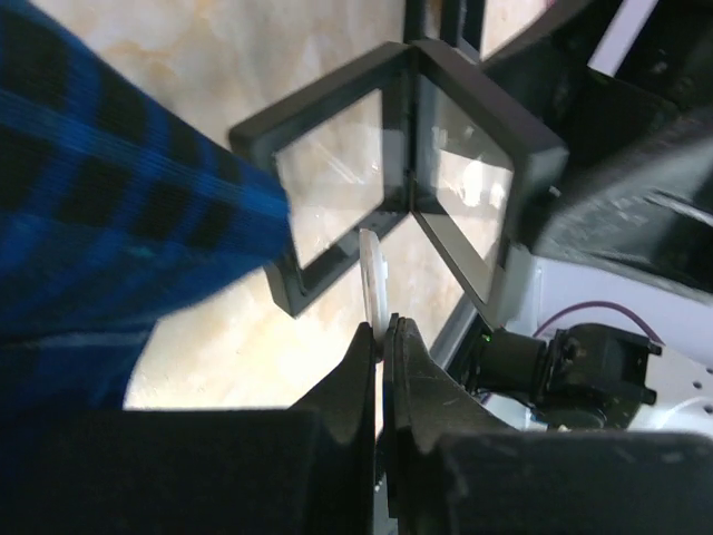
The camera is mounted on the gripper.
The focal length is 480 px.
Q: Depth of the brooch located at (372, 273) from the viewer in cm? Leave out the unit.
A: 13.0
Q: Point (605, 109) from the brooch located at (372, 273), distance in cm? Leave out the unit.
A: 12.9
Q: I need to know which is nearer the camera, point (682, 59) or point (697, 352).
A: point (682, 59)
